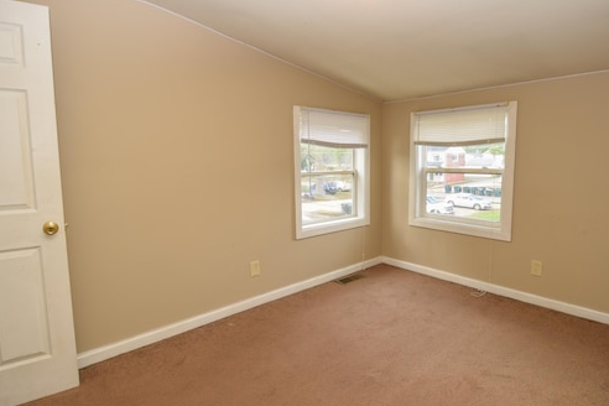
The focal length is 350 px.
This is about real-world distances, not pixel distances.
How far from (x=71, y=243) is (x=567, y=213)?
3.67m

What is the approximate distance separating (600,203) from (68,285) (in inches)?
147

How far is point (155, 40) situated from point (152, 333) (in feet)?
6.88

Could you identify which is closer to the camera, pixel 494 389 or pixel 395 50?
pixel 494 389

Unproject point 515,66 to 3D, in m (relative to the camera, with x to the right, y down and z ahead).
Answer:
(1.65, -1.07, 2.53)

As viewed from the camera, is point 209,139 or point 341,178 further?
point 341,178

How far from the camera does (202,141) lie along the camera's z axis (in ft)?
9.02

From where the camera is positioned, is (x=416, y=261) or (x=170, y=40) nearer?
(x=170, y=40)

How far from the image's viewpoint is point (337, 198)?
3.88 m

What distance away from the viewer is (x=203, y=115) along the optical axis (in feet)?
8.96

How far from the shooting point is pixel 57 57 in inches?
85.4

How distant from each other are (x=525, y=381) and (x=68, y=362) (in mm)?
2705

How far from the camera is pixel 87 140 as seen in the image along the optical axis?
231 centimetres

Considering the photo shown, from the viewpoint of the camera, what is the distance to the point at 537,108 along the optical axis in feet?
9.12

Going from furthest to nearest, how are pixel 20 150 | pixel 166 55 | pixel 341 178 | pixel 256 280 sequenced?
pixel 341 178
pixel 256 280
pixel 166 55
pixel 20 150

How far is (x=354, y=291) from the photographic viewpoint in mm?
3449

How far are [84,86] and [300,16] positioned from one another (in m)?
1.43

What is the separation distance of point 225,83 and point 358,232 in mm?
2151

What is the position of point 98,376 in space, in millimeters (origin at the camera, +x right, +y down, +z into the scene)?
(-1257, 1067, 2295)

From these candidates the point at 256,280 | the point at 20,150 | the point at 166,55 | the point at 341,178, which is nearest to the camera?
the point at 20,150

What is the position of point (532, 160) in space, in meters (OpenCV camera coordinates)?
(2.01, -0.38, 2.86)

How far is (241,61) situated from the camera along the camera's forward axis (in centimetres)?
289

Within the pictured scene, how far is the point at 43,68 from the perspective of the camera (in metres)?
1.95
